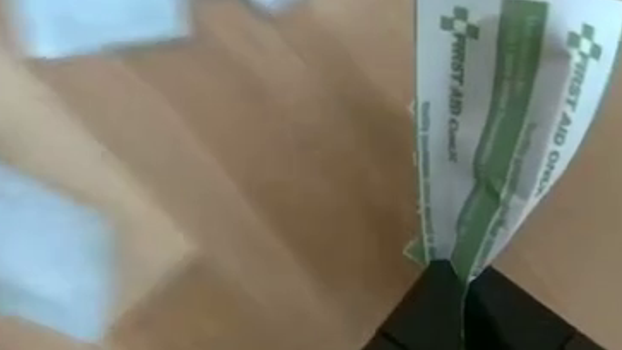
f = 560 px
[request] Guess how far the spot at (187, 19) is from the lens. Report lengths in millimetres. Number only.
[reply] 124
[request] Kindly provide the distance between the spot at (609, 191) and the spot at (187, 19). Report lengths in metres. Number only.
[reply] 0.099
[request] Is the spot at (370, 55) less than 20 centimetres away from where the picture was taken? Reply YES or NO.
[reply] YES
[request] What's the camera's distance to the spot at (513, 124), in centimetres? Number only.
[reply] 9.9
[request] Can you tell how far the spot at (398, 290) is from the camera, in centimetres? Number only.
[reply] 12.9
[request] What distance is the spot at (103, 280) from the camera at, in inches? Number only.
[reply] 5.7
